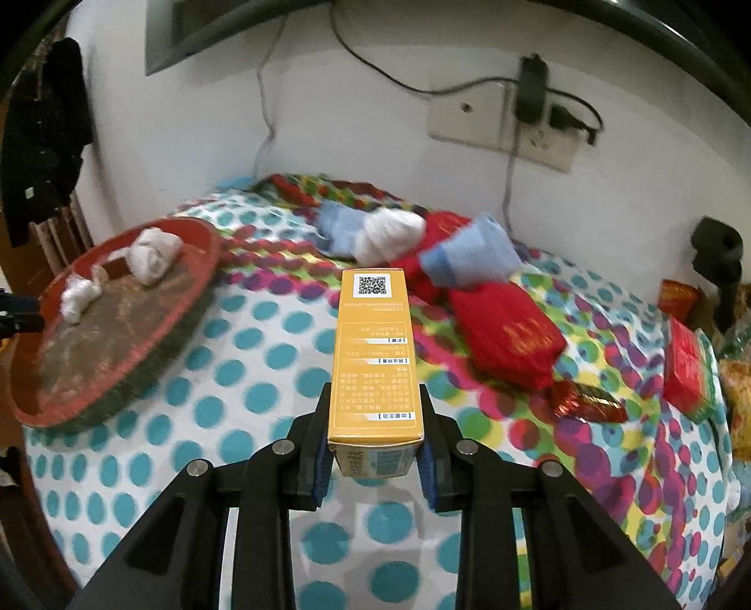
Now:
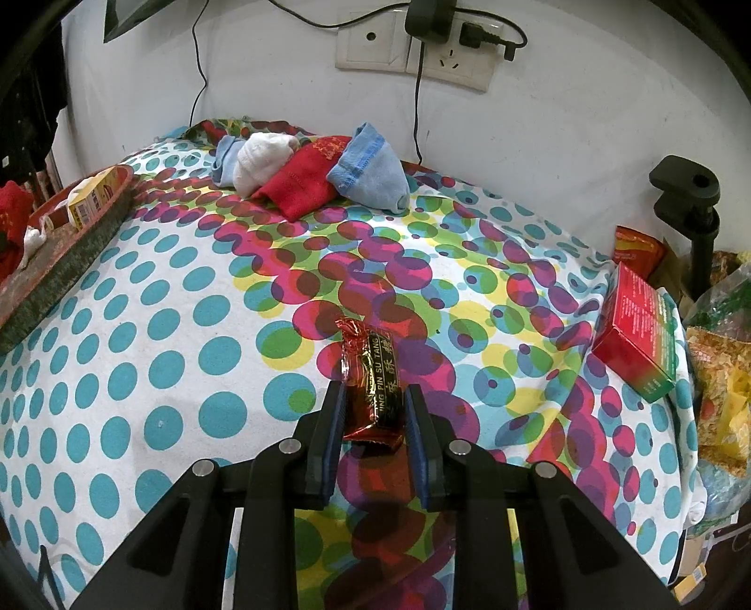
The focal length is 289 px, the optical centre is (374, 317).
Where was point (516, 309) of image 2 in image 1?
[612, 371]
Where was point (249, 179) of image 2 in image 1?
[376, 255]
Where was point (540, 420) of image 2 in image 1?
[646, 451]
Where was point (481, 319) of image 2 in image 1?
[595, 383]
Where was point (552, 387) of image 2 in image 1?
[646, 428]
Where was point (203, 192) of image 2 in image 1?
[309, 261]
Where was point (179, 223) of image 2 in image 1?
[301, 298]
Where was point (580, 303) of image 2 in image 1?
[648, 357]
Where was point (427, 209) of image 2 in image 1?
[530, 285]
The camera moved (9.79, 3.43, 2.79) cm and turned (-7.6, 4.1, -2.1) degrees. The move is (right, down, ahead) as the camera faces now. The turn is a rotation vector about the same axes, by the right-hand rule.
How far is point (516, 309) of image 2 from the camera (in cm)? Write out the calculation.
In image 1: (612, 371)
Lens distortion: too large to triangulate
Depth: about 17.8 cm
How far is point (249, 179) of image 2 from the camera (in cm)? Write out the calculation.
In image 1: (376, 255)
Lens distortion: too large to triangulate
Depth: about 21.8 cm
